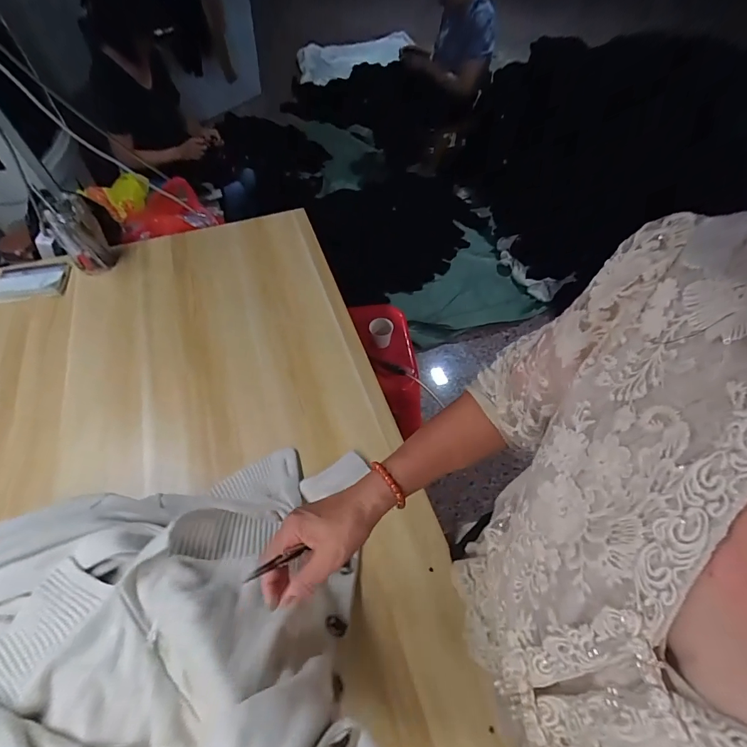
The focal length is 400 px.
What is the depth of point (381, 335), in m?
1.013
